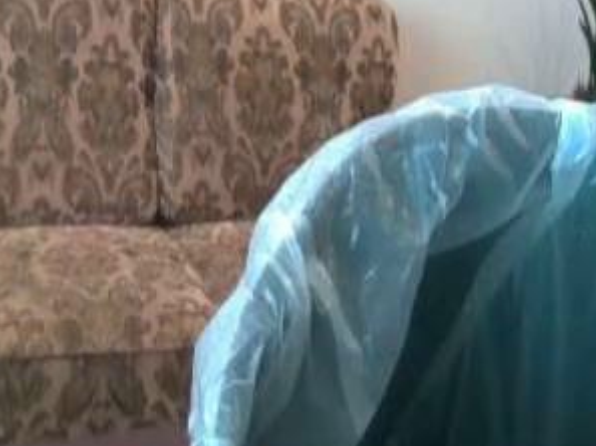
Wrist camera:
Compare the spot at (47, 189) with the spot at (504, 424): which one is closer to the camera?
The spot at (504, 424)

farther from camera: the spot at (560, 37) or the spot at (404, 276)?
The spot at (560, 37)

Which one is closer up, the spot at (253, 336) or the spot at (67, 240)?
The spot at (253, 336)

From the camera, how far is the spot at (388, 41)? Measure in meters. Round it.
2.1 m

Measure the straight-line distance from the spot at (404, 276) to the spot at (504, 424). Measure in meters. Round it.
0.1 m

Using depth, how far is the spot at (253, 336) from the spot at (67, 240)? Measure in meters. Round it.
1.4 m

